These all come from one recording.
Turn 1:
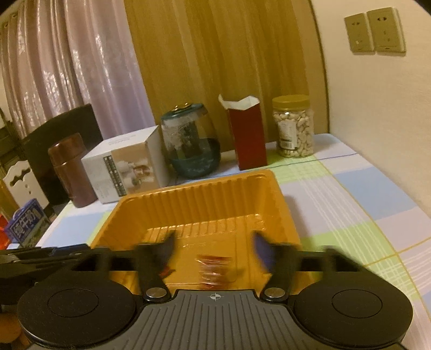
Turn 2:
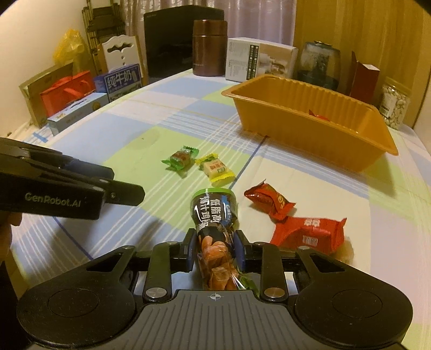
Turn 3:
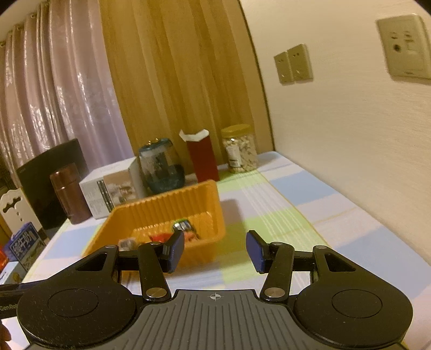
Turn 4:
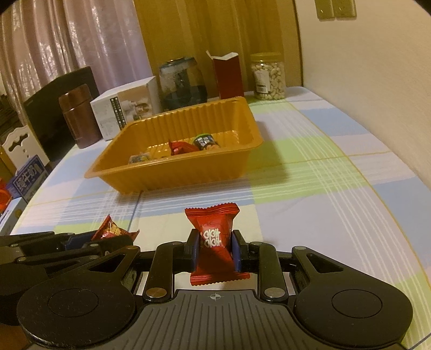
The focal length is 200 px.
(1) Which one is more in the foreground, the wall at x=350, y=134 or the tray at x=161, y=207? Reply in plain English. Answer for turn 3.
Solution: The wall is closest.
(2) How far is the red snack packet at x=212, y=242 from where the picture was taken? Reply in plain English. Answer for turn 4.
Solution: Approximately 12.6 cm.
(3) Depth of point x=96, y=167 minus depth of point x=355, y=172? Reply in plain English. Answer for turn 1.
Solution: Around 6.9 cm, I think.
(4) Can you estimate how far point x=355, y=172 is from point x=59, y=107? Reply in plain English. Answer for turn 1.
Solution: My estimate is 189.5 cm.
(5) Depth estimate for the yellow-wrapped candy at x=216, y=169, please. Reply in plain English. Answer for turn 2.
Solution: Its depth is about 23.1 cm.
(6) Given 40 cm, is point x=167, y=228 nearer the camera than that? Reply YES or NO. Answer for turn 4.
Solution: YES
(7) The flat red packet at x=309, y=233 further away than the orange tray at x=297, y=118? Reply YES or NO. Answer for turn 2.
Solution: NO
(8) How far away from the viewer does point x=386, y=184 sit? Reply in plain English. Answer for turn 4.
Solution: Close to 22.1 cm.
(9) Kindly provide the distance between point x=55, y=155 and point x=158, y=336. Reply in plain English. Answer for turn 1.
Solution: 57.1 cm
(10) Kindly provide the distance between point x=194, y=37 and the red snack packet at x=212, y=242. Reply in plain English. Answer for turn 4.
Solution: Looks like 63.1 cm.
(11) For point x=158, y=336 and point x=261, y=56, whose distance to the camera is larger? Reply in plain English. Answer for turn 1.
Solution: Point x=261, y=56, by depth.
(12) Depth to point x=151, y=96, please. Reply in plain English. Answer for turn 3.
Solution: Point x=151, y=96 sits about 62.8 cm away.
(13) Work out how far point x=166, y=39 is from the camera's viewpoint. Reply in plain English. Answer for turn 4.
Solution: The depth is 52.6 cm.
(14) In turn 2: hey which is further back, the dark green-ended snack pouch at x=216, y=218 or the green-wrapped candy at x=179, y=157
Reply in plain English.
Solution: The farther one is the green-wrapped candy.
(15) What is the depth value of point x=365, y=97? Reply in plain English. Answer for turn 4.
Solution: Looks like 32.8 cm.
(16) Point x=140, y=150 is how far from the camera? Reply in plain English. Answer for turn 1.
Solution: That's 40.8 cm.
